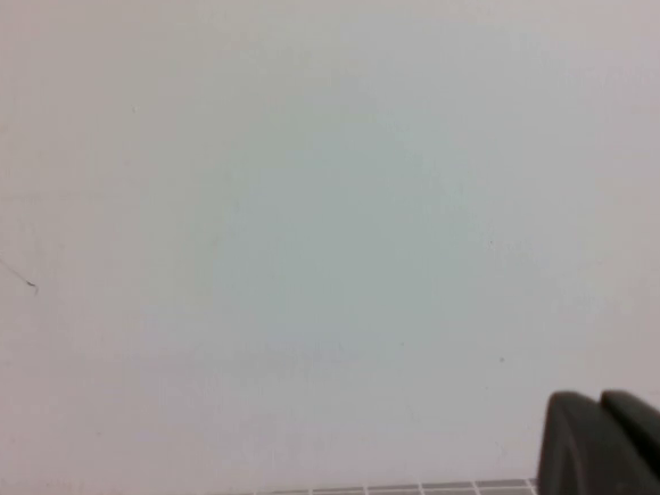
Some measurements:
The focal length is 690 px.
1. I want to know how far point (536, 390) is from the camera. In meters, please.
0.572 m
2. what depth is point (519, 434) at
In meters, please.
0.583 m
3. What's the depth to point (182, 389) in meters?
0.555 m
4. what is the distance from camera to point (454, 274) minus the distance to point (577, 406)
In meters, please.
0.430 m
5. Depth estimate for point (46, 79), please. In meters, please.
0.481 m
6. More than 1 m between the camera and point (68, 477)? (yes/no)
No
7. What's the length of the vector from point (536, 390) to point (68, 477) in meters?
0.390 m
